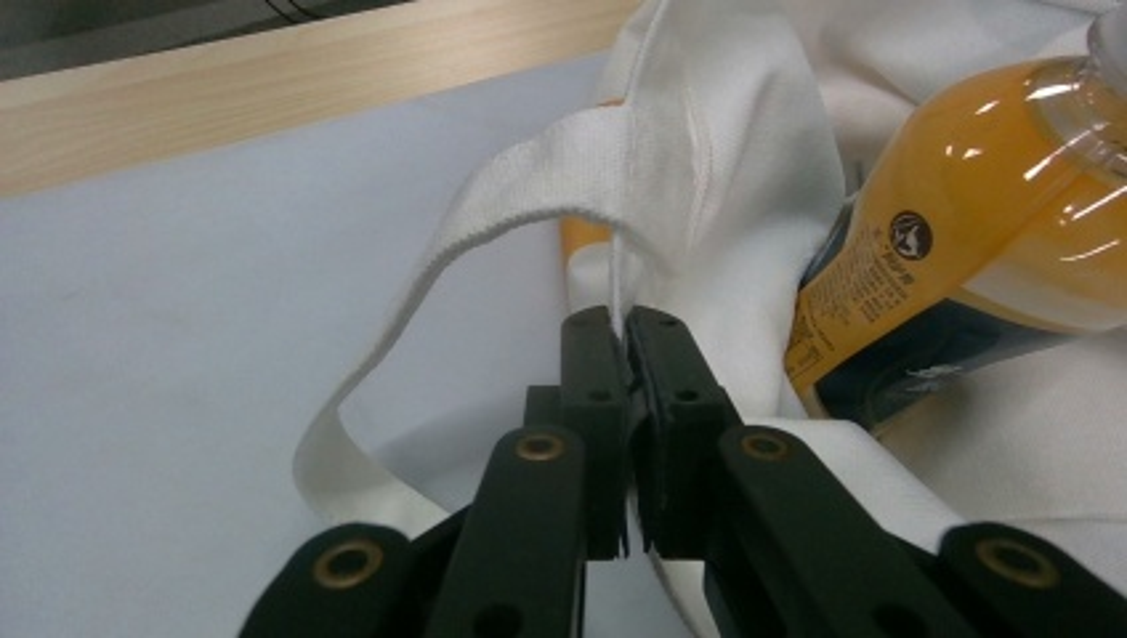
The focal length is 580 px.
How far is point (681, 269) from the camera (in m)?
0.16
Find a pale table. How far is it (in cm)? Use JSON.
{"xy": [160, 330], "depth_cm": 21.5}
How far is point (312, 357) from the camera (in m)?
0.22
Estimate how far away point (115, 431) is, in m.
0.20
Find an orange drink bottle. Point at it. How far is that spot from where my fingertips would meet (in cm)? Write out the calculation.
Where the fingertips would meet: pixel (613, 357), depth: about 11.4 cm
Orange drink bottle: pixel (982, 227), depth: about 11.2 cm
Ahead = object depth - fingertip depth = 11.2 - 11.4 = -0.2 cm
Right of the fingertips: about 7.2 cm
Down from the fingertips: about -2.5 cm
Total distance = sqrt(ahead^2 + right^2 + down^2) = sqrt((-0.2)^2 + 7.2^2 + (-2.5)^2) = 7.6 cm
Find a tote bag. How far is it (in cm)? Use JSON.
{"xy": [742, 171], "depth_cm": 16.5}
